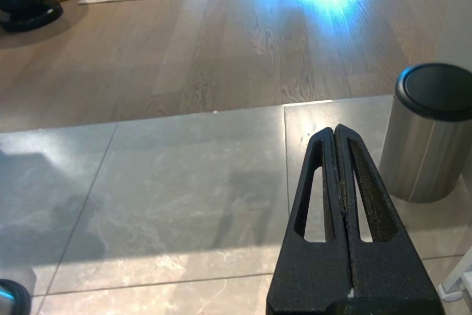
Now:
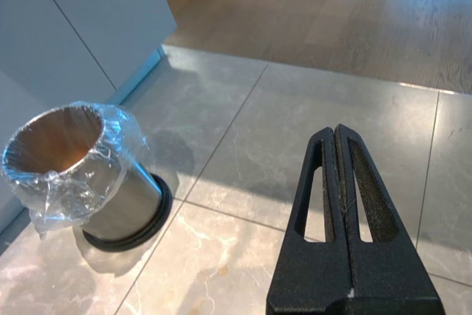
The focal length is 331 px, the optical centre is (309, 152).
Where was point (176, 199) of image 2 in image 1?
[36, 295]
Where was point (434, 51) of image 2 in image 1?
[274, 72]
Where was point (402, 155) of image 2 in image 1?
[262, 172]
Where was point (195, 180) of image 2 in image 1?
[56, 268]
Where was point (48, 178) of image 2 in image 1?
out of view
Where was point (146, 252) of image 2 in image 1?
out of view
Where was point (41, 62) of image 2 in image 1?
out of view
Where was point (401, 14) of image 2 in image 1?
[239, 45]
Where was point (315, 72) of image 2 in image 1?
[167, 119]
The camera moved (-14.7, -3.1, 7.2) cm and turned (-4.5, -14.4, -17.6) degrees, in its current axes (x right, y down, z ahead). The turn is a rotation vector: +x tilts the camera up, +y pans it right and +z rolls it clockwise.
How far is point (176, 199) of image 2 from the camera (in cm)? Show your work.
Match in image 1: (36, 295)
Lens distortion: too large to triangulate
Estimated depth ≈ 86.2 cm
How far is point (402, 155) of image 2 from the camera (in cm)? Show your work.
Match in image 1: (262, 172)
Lens distortion: small
Without the rotation = (262, 172) rotated by (4.5, 14.4, 17.6) degrees = (345, 144)
Disparity in x = 345 - 402 = -57 px
Pixels from centre = 345 - 309 = 36 px
Depth = (focal length × move right - pixels from centre × move ahead) / disparity = (331 × (-14.7) - 36 × 7.2) / (-57) = (-4865.7 - 259.2) / (-57) = -5124.9 / (-57) = 89.9 cm
